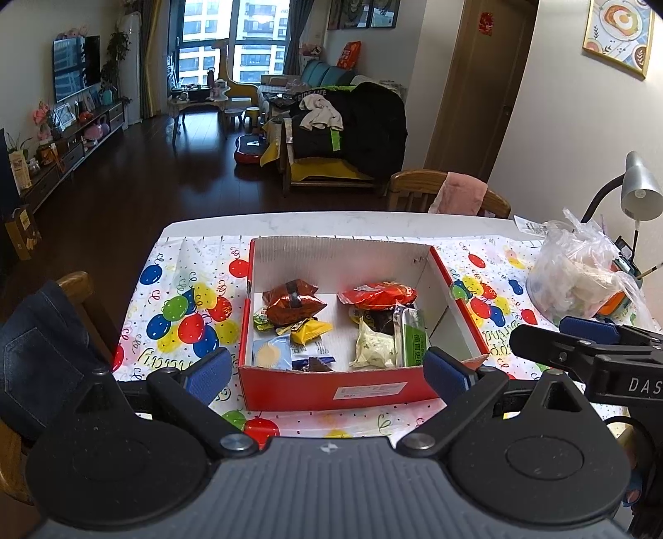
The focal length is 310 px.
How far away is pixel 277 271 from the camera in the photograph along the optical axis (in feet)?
1.541

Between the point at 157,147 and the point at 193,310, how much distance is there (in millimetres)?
3239

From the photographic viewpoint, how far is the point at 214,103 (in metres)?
2.757

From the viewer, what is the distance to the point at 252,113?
11.211 ft

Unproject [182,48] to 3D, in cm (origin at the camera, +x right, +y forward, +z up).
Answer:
(-222.6, 339.5, 347.4)

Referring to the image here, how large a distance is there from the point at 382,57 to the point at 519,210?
1.872 meters

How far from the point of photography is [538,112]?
93.2 centimetres

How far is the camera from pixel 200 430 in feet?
0.203

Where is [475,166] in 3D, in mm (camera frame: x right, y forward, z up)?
(1346, 2480, 997)

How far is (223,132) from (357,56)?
1746 millimetres

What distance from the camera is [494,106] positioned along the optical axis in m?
2.085

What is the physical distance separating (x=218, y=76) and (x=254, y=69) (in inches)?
24.66

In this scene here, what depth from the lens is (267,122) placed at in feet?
7.993

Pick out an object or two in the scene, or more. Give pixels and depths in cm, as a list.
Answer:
- table (187, 315): 43.5 cm

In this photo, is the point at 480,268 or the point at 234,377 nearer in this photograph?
the point at 234,377

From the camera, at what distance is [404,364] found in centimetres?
37.8

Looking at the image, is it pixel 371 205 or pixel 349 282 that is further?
pixel 371 205

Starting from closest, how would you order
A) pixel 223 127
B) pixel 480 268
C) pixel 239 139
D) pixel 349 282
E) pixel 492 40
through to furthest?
pixel 349 282 < pixel 480 268 < pixel 492 40 < pixel 239 139 < pixel 223 127
